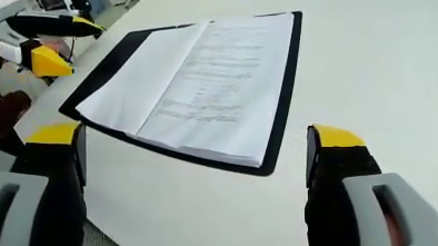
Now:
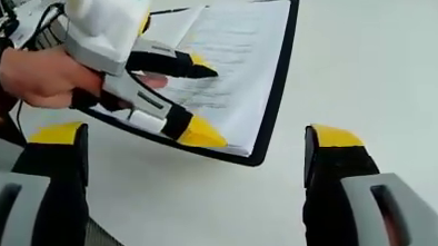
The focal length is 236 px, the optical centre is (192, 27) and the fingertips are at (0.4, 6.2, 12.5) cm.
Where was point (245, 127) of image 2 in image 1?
[254, 139]
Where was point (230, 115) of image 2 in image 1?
[239, 127]
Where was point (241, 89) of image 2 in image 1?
[249, 102]
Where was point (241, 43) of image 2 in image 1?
[248, 58]
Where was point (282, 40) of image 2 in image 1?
[288, 54]
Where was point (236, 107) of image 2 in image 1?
[245, 120]
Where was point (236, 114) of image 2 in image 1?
[245, 126]
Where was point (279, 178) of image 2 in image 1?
[285, 184]
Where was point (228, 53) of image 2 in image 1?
[235, 68]
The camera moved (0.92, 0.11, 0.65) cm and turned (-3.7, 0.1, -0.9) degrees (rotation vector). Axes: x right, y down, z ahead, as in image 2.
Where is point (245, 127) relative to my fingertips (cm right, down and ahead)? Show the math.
Match in image 1: (254, 139)
Lens distortion: too large to triangulate
Estimated depth: about 23.5 cm
Right of the camera: about 5.7 cm
Down from the camera: about 10.8 cm
Offset = (right, down, depth) - fingertips = (5.7, 10.8, 23.5) - (0.4, 6.2, 12.5) = (5.3, 4.6, 11.0) cm
Would the fingertips close on that exact spot? no
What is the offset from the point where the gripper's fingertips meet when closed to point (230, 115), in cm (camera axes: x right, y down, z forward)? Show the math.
Match in image 1: (239, 127)
Lens distortion: too large to triangulate
Estimated depth: about 25.5 cm
Right of the camera: about 4.3 cm
Down from the camera: about 10.1 cm
Offset = (right, down, depth) - fingertips = (4.3, 10.1, 25.5) - (0.4, 6.2, 12.5) = (3.9, 3.9, 13.0) cm
Would the fingertips close on that exact spot? no
